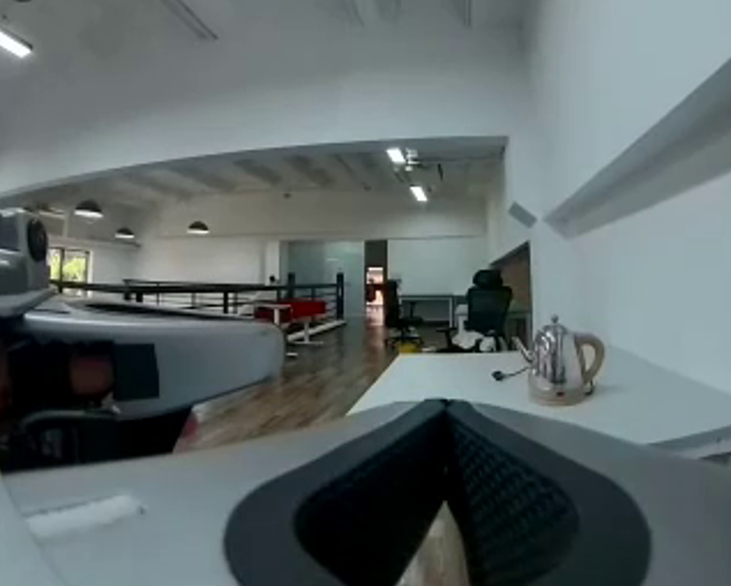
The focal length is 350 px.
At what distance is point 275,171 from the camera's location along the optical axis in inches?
200.77

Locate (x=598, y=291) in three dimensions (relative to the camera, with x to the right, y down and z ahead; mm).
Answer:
(1134, 28, 1476)

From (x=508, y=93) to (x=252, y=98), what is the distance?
2.069 m

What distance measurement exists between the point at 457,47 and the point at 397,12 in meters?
0.607

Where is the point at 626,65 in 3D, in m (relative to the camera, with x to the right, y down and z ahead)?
(0.726, -0.651, 0.681)

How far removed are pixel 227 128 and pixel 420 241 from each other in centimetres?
323.3

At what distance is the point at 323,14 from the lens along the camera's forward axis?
2.452 m

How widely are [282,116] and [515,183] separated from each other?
186.9cm

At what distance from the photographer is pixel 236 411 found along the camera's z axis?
2.963m

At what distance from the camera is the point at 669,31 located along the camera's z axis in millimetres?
448

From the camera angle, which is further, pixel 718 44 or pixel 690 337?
pixel 690 337

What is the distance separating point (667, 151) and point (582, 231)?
0.962m

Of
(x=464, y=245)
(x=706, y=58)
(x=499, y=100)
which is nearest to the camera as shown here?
(x=706, y=58)

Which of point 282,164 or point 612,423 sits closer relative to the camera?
point 612,423

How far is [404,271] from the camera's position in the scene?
5.294m

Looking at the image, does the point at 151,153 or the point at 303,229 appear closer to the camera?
the point at 151,153

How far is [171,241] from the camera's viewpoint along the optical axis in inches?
236.04

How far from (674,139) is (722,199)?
0.248 metres

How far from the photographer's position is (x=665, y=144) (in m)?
0.701

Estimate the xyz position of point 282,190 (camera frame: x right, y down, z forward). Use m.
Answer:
(-1.354, -1.581, 5.485)

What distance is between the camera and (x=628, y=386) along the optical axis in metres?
0.823

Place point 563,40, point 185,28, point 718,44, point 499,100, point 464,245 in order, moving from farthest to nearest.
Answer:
point 464,245, point 185,28, point 499,100, point 563,40, point 718,44

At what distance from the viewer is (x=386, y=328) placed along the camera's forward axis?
5.589m
